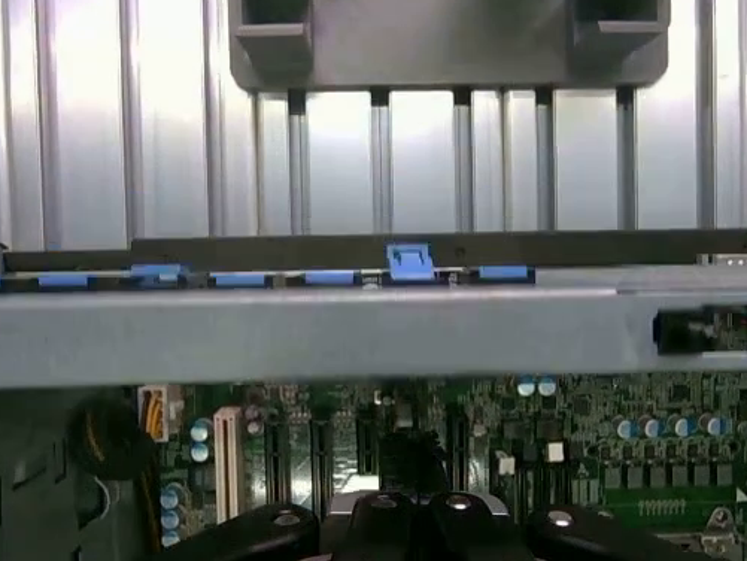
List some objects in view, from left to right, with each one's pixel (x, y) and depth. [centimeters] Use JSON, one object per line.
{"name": "blue plastic clip", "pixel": [57, 279], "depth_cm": 13.7}
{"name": "blue plastic clip", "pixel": [219, 279], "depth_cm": 13.7}
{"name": "blue plastic clip", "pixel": [324, 276], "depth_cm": 13.7}
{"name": "blue plastic clip", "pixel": [407, 263], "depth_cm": 15.0}
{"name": "blue plastic clip", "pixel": [486, 272], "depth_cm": 13.8}

